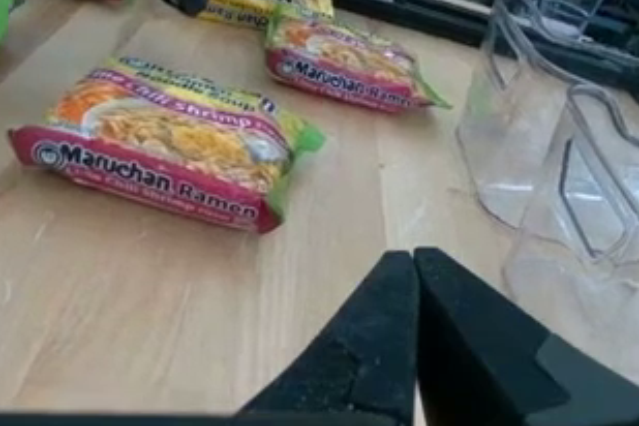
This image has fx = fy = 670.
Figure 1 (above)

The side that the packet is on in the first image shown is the left.
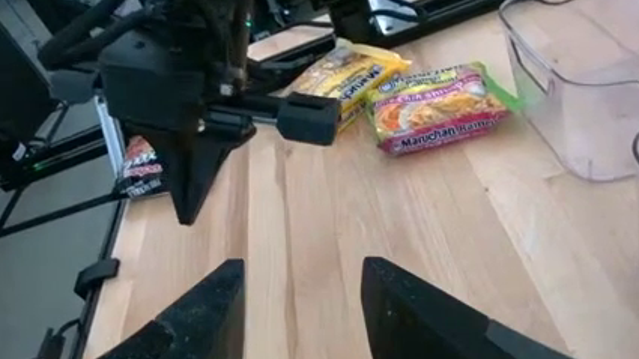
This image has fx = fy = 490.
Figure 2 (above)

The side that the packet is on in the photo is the right.
